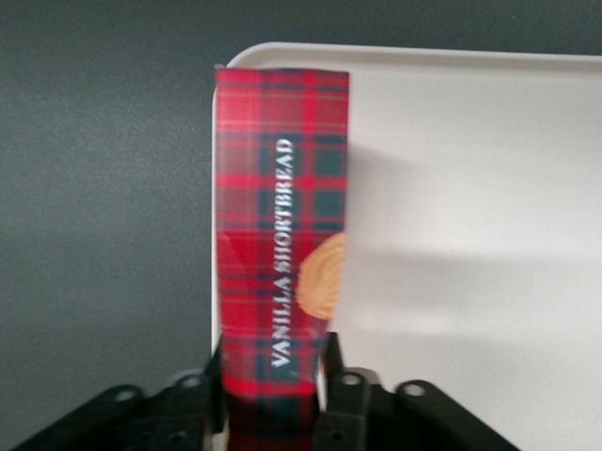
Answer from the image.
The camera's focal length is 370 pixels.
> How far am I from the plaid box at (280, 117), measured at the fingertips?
104 millimeters
